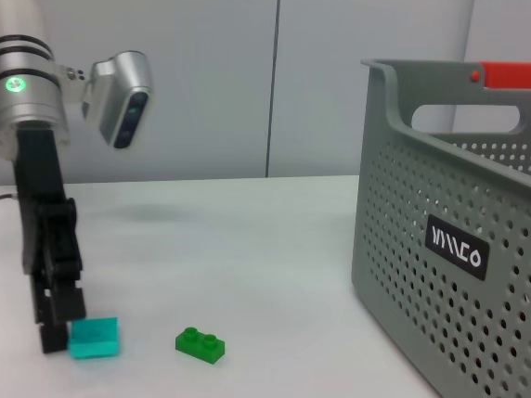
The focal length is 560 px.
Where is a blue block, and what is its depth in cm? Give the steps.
Position in the image: (95, 337)
Edges: (69, 340), (118, 336)
Apparent size = sqrt((118 - 69)**2 + (340 - 336)**2) = 49 px
True size ~ 3.3 cm
Distance = focal length * true size / apparent size = 560 * 3.3 / 49 = 37.7 cm
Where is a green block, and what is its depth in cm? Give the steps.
Position in the image: (206, 347)
Edges: (178, 336), (224, 354)
Apparent size = sqrt((224 - 178)**2 + (354 - 336)**2) = 49 px
True size ~ 3.6 cm
Distance = focal length * true size / apparent size = 560 * 3.6 / 49 = 41.1 cm
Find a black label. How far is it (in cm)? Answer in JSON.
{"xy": [461, 249], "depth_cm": 32.3}
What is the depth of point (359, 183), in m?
0.461
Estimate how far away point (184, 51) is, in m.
0.777
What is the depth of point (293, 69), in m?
0.810
